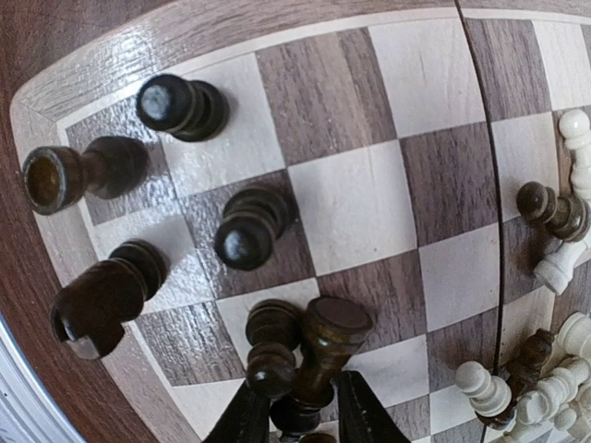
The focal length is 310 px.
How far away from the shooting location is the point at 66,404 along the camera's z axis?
12.8 cm

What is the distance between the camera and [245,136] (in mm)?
75

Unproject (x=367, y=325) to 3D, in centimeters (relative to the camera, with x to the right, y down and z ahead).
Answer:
(1.8, 2.8, 7.9)

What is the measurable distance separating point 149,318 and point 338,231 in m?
0.064

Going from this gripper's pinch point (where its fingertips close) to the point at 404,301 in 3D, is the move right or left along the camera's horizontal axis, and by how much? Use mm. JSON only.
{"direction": "right", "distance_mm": 29}

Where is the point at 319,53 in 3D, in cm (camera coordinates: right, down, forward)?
(0.5, -4.1, 7.0)

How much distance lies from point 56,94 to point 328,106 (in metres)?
0.080

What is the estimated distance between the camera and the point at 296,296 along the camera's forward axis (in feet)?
0.282

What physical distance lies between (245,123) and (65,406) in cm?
19.6

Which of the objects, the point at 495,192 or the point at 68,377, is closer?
the point at 495,192

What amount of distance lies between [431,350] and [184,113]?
0.099 m

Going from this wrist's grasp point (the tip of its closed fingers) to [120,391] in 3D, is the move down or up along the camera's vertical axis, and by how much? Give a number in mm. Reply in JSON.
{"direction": "down", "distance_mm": 33}

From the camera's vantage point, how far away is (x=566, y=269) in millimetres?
75

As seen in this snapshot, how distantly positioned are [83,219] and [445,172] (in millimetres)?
105

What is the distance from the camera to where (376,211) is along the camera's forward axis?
80mm

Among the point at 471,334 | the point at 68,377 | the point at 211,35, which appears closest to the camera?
the point at 211,35

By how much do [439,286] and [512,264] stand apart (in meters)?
0.029

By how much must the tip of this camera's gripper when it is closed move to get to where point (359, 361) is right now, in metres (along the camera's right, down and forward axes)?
(0.017, -0.009, 0.000)

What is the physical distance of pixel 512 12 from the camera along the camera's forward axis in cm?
6.7

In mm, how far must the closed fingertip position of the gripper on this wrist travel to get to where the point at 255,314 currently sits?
34

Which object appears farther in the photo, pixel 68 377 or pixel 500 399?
pixel 68 377

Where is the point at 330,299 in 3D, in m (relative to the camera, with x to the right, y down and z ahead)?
(0.008, 0.022, 0.085)

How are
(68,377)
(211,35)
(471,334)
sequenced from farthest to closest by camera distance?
(68,377) > (471,334) > (211,35)

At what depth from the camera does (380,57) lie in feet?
0.232

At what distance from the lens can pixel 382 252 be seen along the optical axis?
8.3 cm

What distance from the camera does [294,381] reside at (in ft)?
0.210

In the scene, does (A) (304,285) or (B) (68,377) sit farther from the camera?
(B) (68,377)
